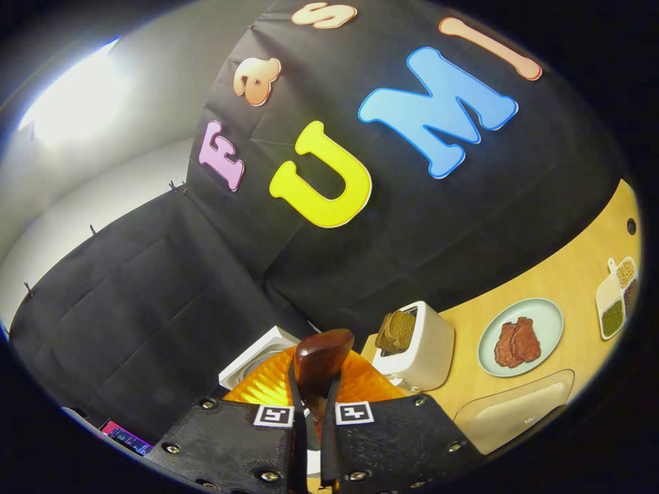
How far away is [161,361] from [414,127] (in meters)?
1.397

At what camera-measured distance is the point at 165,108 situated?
1.239 metres

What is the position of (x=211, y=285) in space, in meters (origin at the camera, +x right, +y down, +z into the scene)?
(-0.594, 0.218, 0.986)

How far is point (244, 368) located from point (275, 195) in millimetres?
590

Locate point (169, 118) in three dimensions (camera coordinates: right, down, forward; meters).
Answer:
(-1.552, -1.489, 1.390)

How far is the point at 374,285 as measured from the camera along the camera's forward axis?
0.688m

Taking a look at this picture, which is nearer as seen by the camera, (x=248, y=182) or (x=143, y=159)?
(x=248, y=182)

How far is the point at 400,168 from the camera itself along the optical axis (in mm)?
484

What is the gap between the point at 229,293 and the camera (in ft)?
3.170

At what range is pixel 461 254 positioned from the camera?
19.96 inches

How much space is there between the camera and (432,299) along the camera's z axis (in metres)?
0.610

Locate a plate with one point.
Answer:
[547, 315]

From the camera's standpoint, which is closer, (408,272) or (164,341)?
(408,272)

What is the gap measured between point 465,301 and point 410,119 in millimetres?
576

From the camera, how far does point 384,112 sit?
422 mm

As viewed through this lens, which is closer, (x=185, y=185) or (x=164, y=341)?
(x=164, y=341)

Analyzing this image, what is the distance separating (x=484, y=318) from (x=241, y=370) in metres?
0.560

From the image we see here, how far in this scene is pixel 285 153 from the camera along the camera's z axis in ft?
2.005
